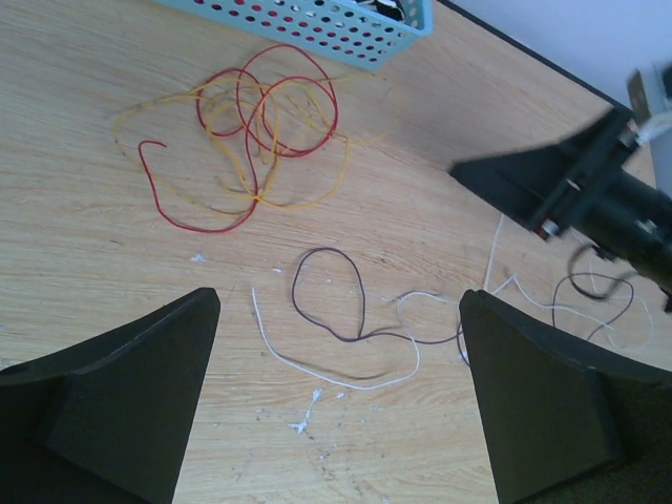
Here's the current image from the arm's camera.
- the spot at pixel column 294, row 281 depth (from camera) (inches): 14.0
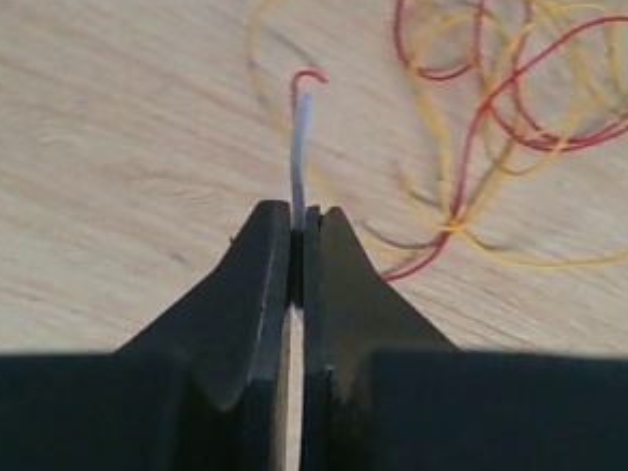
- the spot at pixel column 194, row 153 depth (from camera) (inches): 11.6
